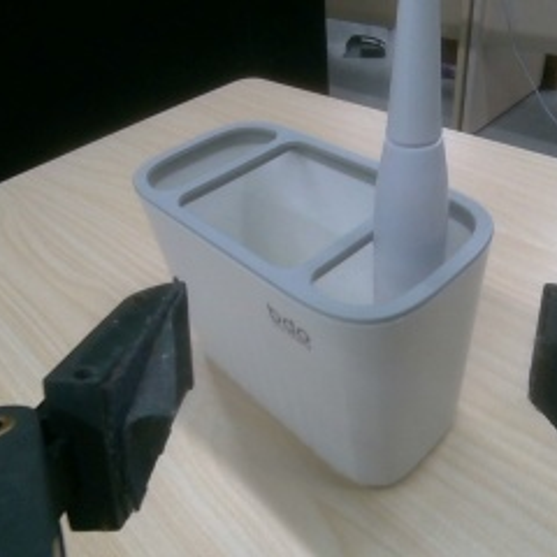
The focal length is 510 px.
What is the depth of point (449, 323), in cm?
16.9
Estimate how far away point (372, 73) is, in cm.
250.9
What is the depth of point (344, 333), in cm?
14.8
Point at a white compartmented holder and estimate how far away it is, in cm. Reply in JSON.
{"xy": [346, 363], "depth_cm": 15.9}
